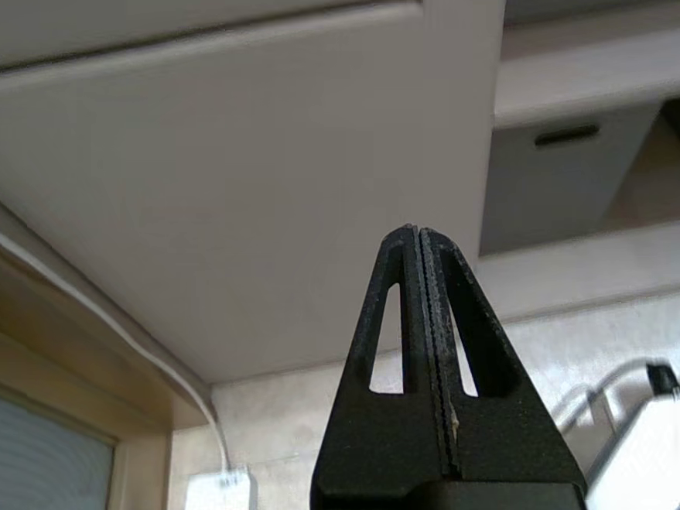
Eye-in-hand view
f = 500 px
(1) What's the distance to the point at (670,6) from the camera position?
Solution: approx. 17.0 in
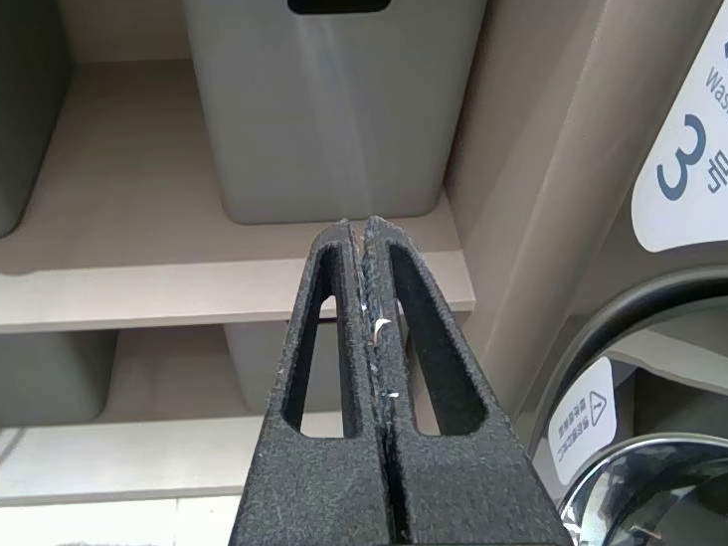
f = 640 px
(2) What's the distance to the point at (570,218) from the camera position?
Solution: approx. 17.4 in
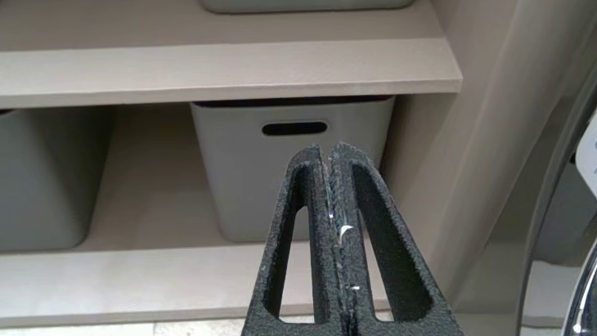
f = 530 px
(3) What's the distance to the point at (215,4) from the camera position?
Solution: approx. 20.3 in
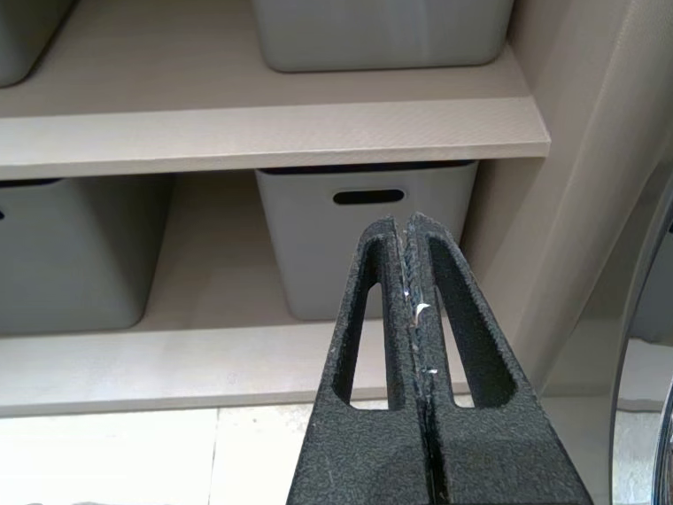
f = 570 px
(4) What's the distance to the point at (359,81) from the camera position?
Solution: approx. 20.2 in
